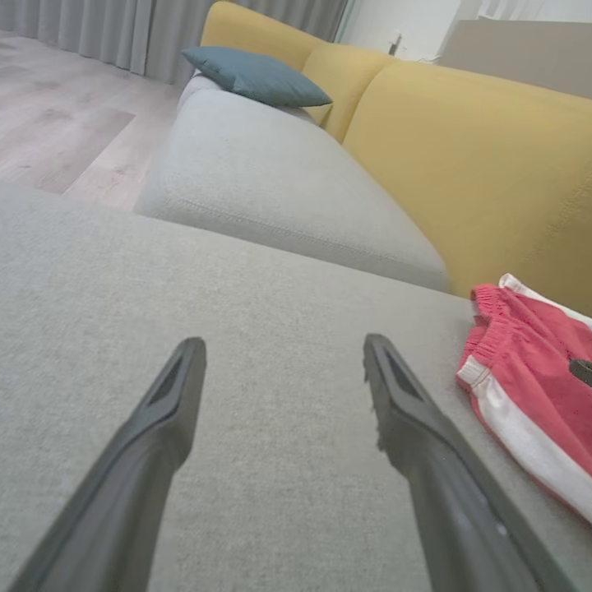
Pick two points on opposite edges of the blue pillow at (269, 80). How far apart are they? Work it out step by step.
Actual size ≈ 65.1 cm
Endpoints: (183, 51), (332, 101)
Size in pixels = √((332 - 183)² + (101 - 51)²) = 157 px
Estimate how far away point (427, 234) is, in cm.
90.5
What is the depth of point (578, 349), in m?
0.35
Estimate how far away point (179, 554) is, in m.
0.17
